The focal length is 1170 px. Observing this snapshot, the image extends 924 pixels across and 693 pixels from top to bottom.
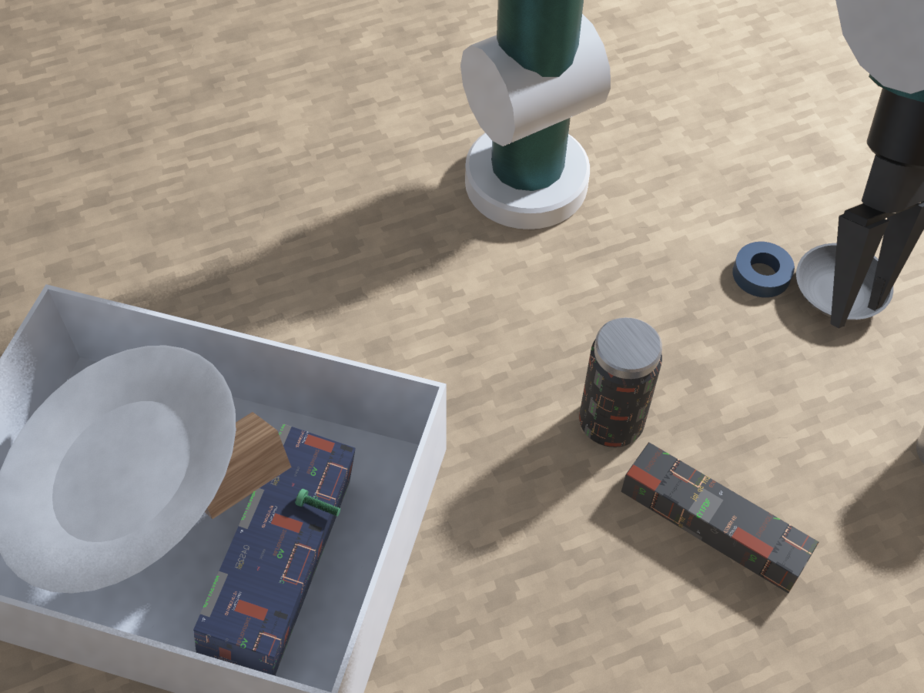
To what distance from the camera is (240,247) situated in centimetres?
130.1

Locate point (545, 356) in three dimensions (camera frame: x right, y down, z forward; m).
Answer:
(0.087, 0.010, 1.223)

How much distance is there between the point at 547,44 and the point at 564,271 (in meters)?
0.262

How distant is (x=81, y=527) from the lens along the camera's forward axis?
1010mm

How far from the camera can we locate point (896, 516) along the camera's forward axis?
112.2cm

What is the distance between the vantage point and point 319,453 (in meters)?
1.063

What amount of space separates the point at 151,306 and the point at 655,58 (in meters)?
0.701

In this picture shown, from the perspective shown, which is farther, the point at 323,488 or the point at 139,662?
the point at 323,488

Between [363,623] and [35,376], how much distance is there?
17.01 inches

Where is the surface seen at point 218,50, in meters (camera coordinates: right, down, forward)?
(-0.309, -0.376, 1.482)

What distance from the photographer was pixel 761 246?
50.61 inches

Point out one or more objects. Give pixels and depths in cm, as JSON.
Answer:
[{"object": "box", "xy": [719, 517], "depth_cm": 107.9}, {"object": "jar", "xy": [620, 381], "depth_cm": 106.2}]

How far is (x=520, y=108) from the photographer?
1167mm

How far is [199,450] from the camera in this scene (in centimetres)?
100.7

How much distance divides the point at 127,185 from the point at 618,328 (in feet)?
2.046

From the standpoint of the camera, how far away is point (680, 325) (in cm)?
124.7

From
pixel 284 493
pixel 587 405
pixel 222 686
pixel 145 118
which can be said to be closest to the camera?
pixel 222 686

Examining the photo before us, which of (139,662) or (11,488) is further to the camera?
(11,488)
